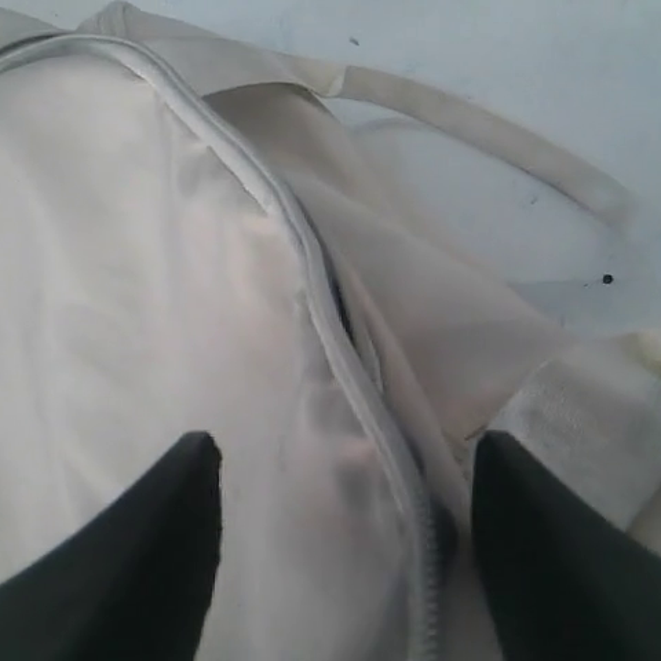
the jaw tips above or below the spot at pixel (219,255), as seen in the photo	below
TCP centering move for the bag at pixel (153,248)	7 cm to the left, 0 cm up
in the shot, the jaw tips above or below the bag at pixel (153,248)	below
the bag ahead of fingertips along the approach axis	14 cm
